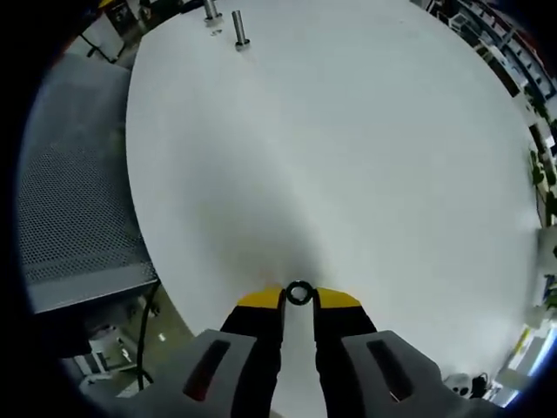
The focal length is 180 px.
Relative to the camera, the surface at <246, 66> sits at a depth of 0.16m.
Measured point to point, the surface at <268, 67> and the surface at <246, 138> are 0.10m apart.
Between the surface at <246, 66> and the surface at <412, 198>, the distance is 0.22m.
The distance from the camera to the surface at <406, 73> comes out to 0.16m.
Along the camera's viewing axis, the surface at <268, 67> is 0.16m out.
